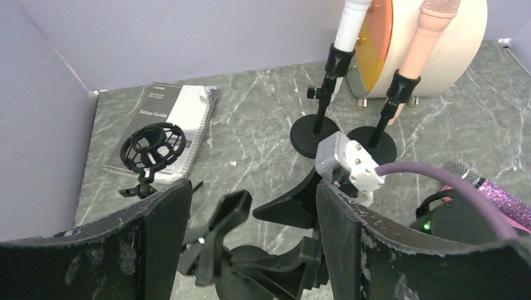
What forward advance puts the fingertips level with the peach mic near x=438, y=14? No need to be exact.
0.30 meters.
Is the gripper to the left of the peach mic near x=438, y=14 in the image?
Yes.
